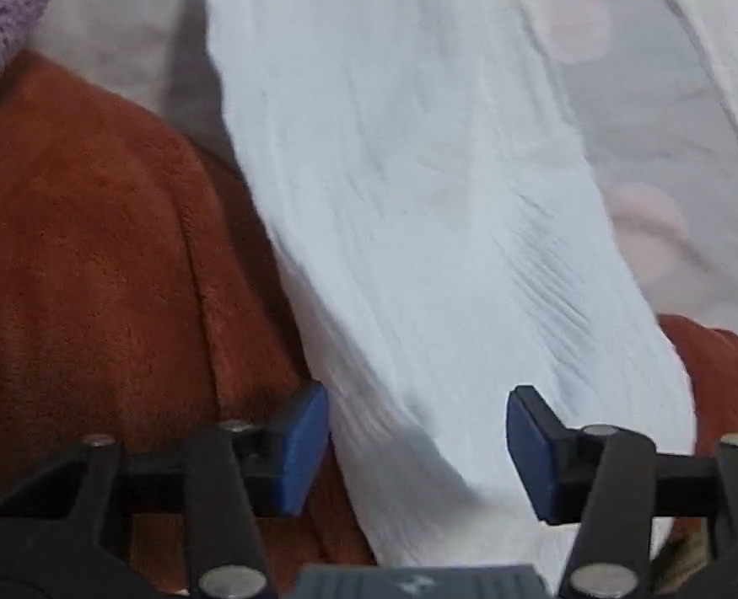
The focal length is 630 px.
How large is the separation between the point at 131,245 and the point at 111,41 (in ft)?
0.49

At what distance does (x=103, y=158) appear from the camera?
201 mm

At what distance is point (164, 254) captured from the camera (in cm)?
19.6

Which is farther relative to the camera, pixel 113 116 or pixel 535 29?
pixel 535 29

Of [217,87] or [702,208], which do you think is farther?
[702,208]

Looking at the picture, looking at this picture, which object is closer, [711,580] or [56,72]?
[711,580]

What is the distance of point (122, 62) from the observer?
28.0cm

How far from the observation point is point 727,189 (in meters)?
0.38

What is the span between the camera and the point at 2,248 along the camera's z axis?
0.581 feet

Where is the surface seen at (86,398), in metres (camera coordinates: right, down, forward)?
(-0.085, 0.031, 0.175)

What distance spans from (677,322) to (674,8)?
21.0 centimetres

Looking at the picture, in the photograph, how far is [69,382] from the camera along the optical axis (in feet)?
0.57

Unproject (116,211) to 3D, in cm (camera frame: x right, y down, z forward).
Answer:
(-8.3, -2.7, 19.5)

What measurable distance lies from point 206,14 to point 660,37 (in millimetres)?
280

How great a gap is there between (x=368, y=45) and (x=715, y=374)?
0.25 metres

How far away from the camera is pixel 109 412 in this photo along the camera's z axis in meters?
0.18

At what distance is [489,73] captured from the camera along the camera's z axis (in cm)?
31.7
